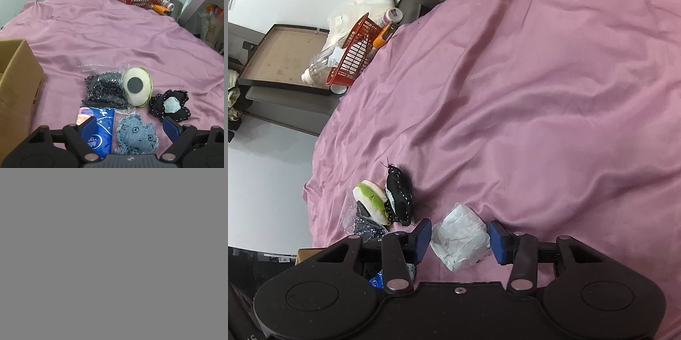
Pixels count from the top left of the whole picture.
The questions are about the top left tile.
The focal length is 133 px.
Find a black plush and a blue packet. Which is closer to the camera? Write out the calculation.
Black plush: at (170, 107), depth ~ 19.1 cm
Blue packet: at (103, 128), depth ~ 15.8 cm
Compare the depths: 15.8 < 19.1
Answer: blue packet
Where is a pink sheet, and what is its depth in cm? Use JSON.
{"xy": [114, 36], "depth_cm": 28.8}
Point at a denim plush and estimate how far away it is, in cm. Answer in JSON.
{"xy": [137, 135], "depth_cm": 16.3}
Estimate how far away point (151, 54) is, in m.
0.269
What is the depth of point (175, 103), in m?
0.190
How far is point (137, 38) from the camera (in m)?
0.301
